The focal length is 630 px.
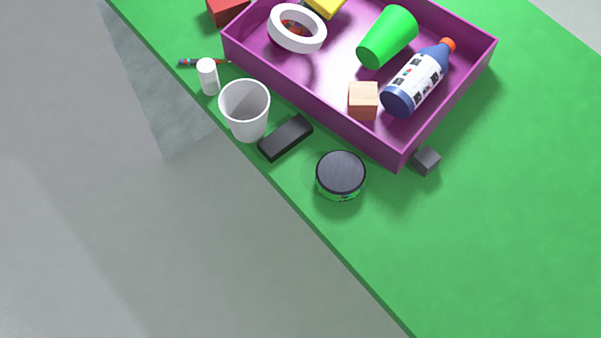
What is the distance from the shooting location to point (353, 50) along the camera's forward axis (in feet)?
3.936

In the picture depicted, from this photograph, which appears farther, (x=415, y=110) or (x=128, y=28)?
(x=128, y=28)

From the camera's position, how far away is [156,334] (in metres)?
1.751

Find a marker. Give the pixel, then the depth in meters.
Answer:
(194, 61), 1.182 meters

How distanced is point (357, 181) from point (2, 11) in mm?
1818

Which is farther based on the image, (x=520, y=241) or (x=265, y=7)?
(x=265, y=7)

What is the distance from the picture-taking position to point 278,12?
3.662 feet

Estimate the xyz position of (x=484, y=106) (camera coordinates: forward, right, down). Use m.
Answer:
(1.142, 0.335, -0.113)

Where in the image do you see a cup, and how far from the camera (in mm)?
[386, 37], 1125 mm

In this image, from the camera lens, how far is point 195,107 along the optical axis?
1.885 meters

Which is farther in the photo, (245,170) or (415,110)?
(245,170)

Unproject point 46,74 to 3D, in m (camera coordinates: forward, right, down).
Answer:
(2.157, -0.873, -0.324)

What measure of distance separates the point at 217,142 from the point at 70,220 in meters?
0.508

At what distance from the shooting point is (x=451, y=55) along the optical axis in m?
1.192

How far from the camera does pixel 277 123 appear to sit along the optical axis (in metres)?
1.131

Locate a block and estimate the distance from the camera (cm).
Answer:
(362, 100), 108.8 cm

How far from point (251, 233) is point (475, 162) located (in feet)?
3.070

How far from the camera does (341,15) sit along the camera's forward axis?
1240 millimetres

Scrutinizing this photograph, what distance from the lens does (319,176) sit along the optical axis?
1.043 m

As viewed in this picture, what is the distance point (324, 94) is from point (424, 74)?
0.604 feet
